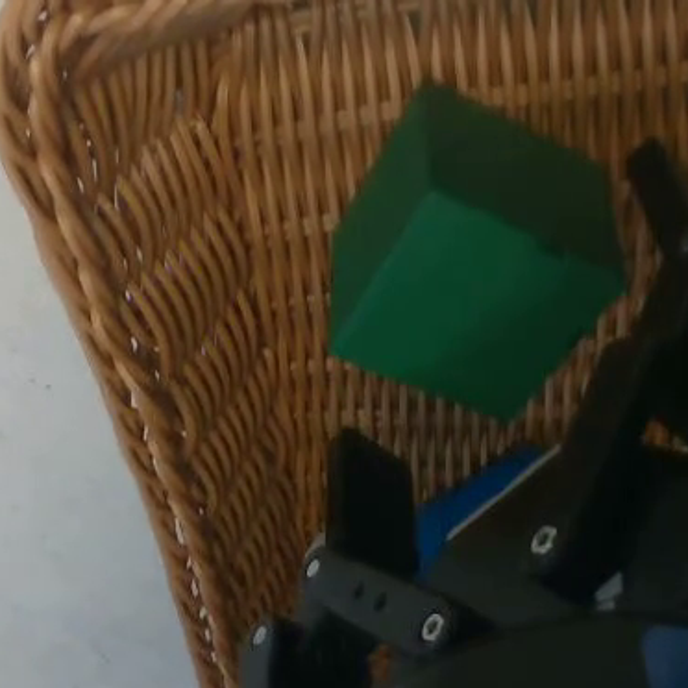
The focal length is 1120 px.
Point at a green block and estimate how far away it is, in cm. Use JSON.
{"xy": [479, 250], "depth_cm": 23.8}
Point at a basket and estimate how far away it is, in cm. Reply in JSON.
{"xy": [187, 143], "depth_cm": 27.3}
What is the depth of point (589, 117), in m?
0.276
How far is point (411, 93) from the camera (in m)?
0.273
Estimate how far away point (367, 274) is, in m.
0.250
